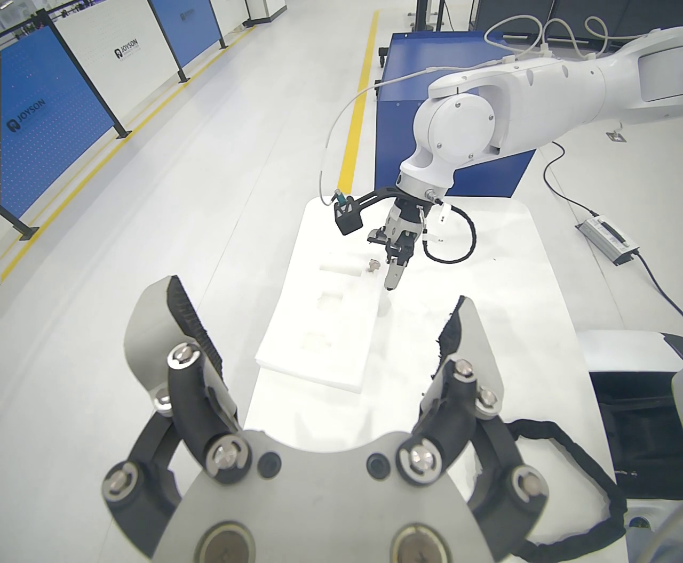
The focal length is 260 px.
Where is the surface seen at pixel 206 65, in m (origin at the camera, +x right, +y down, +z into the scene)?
(-1.842, -3.378, 3.693)

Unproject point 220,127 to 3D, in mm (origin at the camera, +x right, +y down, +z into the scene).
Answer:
(-1043, -1550, 2437)

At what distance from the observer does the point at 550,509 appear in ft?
1.07

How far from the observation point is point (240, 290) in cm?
135.1

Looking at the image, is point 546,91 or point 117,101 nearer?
point 546,91

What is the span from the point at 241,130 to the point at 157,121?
1.27 meters

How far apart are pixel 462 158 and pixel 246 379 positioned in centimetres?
109.1

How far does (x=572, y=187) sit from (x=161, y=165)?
3110 millimetres

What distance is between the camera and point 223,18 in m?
3.94

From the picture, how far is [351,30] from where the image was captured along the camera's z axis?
3.69 metres

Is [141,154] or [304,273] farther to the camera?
[141,154]

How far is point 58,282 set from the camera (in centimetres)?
156.7

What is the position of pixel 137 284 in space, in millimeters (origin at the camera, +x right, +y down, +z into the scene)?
(-1113, -10, 1466)

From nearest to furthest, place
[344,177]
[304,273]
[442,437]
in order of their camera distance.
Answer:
[442,437] < [304,273] < [344,177]

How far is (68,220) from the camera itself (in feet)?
6.38

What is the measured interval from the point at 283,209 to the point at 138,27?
3229mm

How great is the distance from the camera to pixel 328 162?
1886 millimetres

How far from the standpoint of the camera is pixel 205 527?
5.0cm

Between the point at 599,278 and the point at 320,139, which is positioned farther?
the point at 320,139

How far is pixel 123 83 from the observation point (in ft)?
8.51

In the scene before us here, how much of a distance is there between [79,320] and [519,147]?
2002 mm

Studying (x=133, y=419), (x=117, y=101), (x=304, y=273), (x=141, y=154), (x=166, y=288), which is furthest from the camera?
(x=117, y=101)

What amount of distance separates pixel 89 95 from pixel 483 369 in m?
3.74
